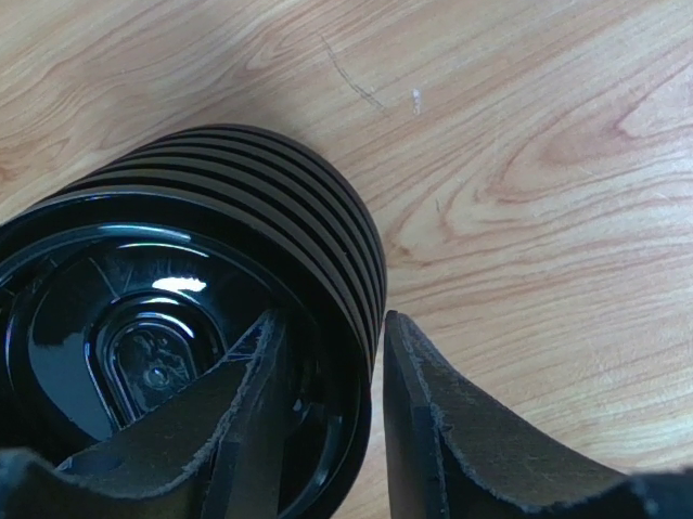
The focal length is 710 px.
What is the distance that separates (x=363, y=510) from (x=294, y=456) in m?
0.11

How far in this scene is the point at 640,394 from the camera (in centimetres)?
21.8

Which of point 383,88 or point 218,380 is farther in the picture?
point 383,88

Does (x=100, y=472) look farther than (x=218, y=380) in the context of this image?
No

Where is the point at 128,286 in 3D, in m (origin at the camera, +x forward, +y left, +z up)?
(0.150, 0.047, -0.006)

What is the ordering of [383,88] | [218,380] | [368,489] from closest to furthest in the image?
[218,380] → [383,88] → [368,489]

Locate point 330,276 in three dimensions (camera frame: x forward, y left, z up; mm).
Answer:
(141, 3, -3)

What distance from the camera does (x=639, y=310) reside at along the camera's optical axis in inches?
8.32

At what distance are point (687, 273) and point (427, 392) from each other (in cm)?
14.1

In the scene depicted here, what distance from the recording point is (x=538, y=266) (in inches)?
8.36

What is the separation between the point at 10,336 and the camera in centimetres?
15.3

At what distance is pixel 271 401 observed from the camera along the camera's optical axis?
0.348ft

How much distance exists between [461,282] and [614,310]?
4.6 cm

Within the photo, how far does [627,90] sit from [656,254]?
4.8 cm

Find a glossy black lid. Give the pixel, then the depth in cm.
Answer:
[107,333], 15.5 cm

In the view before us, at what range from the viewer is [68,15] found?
21.3 centimetres

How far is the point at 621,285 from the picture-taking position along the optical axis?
0.690ft

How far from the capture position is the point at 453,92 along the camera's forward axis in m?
0.20
